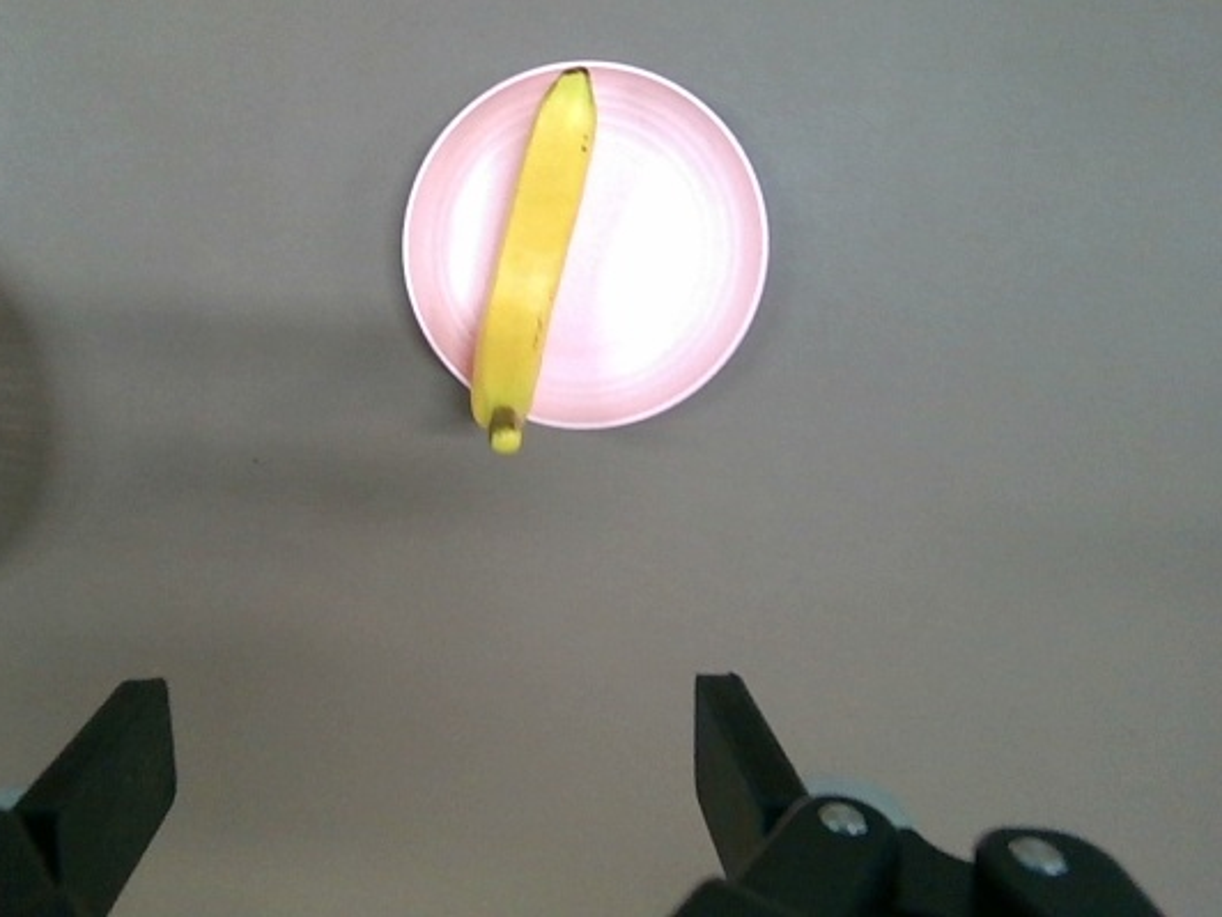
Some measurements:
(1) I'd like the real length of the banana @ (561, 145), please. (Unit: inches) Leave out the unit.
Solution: 7.7
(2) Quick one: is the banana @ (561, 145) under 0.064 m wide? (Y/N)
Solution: Y
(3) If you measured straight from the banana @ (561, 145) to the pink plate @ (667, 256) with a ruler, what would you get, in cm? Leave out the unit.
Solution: 9.1
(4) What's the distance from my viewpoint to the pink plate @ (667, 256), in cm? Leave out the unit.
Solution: 49.6
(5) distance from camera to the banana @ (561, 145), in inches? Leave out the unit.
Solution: 17.9
